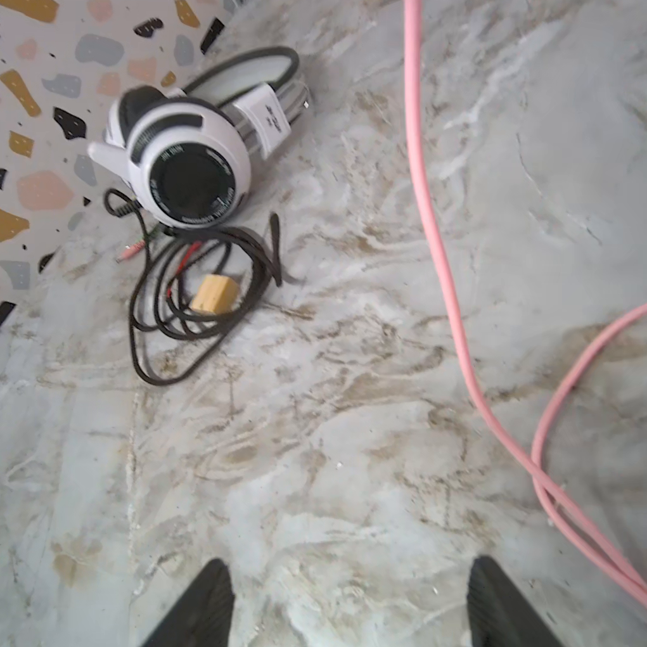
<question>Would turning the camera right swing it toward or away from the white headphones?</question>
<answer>Away from</answer>
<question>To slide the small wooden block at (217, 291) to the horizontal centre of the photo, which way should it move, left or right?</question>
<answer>Right</answer>
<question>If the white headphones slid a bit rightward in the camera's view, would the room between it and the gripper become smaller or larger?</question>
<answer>Smaller</answer>
